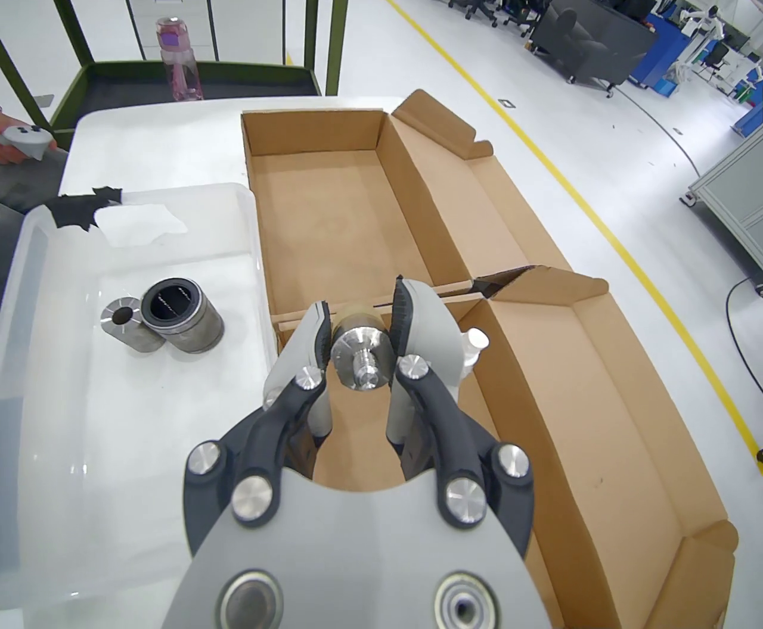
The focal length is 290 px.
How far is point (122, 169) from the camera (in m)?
0.394
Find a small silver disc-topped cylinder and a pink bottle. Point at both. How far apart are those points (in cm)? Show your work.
Small silver disc-topped cylinder: pixel (126, 325), depth ≈ 24.8 cm
Pink bottle: pixel (176, 58), depth ≈ 62.2 cm
Offset across the image ≈ 64.1 cm
Depth offset = 62.2 - 24.8 = 37.4 cm
Total distance = √(offset across the image² + depth offset²) = √(64.1² + 37.4²) = 74.2 cm
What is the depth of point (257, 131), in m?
0.405
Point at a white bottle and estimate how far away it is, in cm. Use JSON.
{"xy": [474, 343], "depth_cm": 19.0}
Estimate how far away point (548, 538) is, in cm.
25.0
